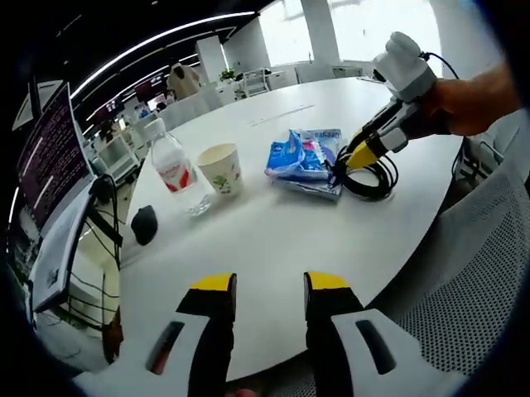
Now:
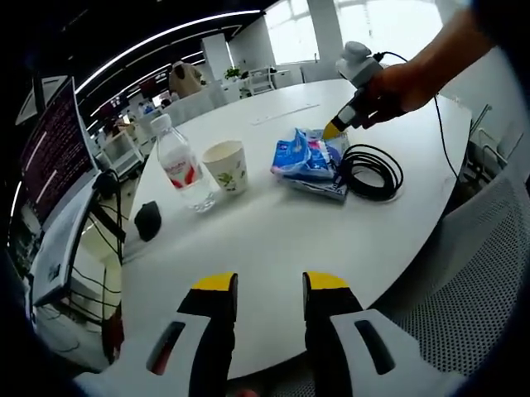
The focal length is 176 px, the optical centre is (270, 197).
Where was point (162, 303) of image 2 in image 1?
[160, 306]
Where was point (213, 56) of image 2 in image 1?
[208, 58]
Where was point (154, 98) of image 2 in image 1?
[149, 102]
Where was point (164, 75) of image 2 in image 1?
[159, 78]
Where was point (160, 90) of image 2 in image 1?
[155, 93]
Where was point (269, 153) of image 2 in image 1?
[263, 155]
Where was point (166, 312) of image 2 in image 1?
[164, 312]
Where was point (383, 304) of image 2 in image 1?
[380, 302]
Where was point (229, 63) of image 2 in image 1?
[224, 65]
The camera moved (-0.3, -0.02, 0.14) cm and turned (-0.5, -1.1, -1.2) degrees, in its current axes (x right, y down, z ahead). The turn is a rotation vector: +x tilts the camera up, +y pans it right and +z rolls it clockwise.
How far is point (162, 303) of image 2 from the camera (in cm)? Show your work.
Same point in image 1: (160, 306)
Lens distortion: too large to triangulate
Depth by eye ≈ 17.5 cm
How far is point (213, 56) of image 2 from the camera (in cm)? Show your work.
Same point in image 1: (208, 58)
Lens distortion: too large to triangulate
Depth by eye ≈ 392.7 cm
